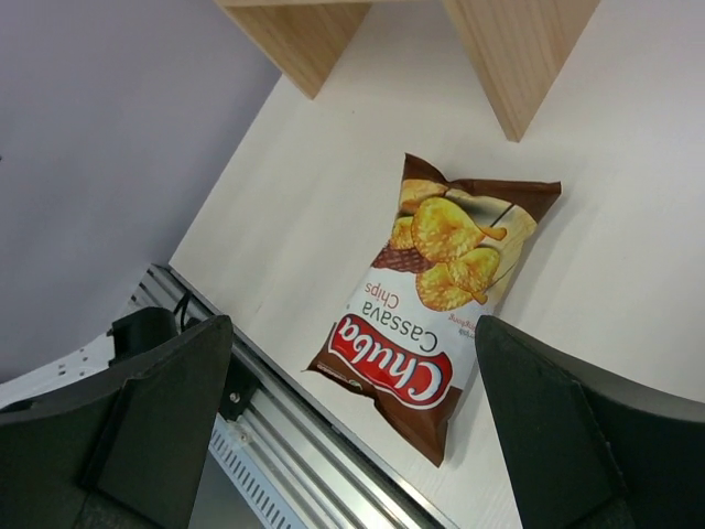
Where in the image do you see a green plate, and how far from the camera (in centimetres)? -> I can't spot any green plate.
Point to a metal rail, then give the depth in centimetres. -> (275, 441), 53.0 centimetres
